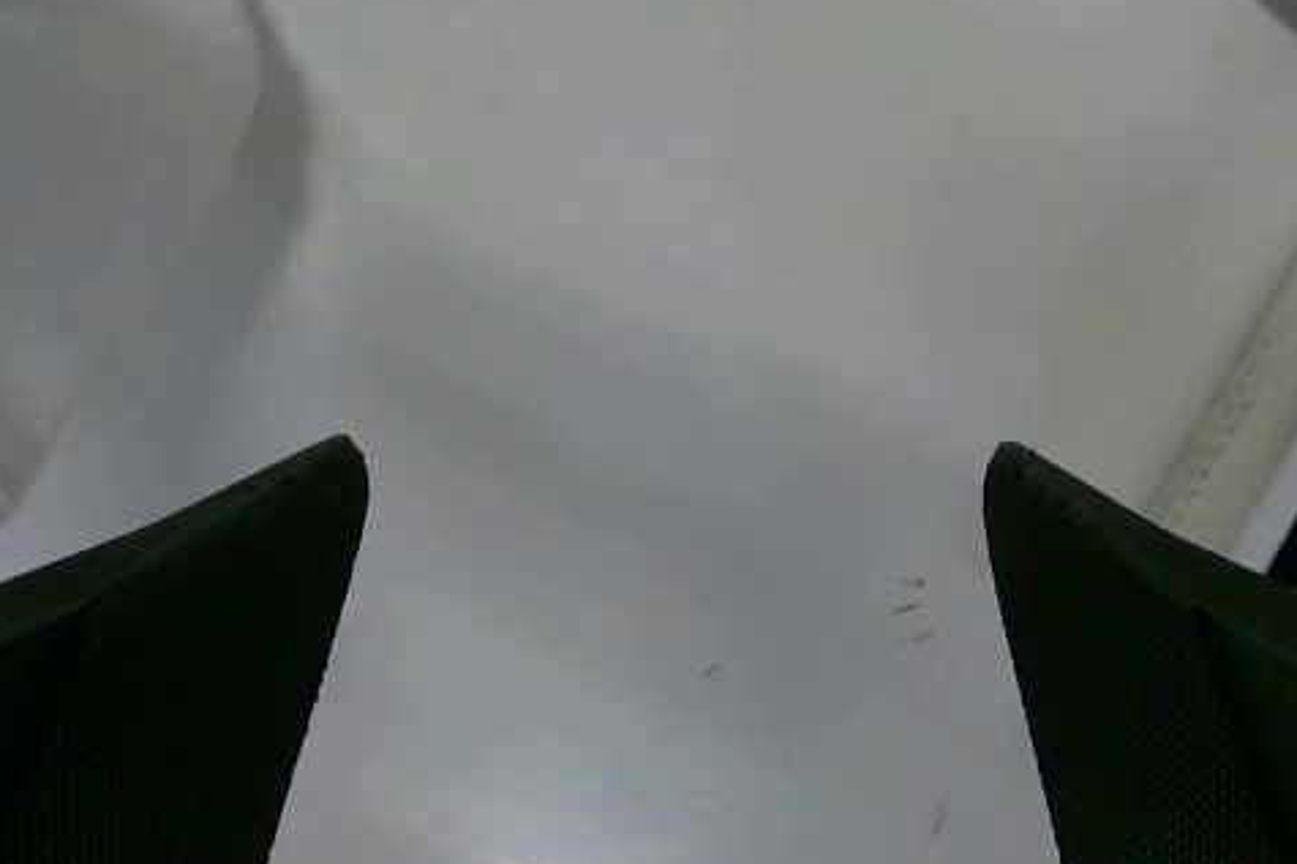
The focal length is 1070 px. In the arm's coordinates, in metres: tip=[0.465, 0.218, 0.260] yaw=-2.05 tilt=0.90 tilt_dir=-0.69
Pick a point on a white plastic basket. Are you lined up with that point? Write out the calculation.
White plastic basket: pixel (1254, 456)
Going straight down, the gripper lands at: (526, 379)
Error right in the image: about 0.256 m
Error up in the image: about -0.027 m
Image right, in the arm's axes = (cos(yaw), sin(yaw)) = (cos(-2.05), sin(-2.05)) = (-0.461, -0.887)
Image up, in the arm's axes = (-sin(yaw), cos(yaw)) = (0.887, -0.461)
Move = error right * image right + error up * image up = 0.256 * (-0.461, -0.887) + (-0.027) * (0.887, -0.461) = (-0.142, -0.215) m
New position = tip + move = (0.465, 0.218) + (-0.142, -0.215) = (0.323, 0.003) m
Length of the move = sqrt((-0.142)^2 + (-0.215)^2) = 0.258 m
Lined up (within 0.02 m)? 0.258 >= 0.02, so no
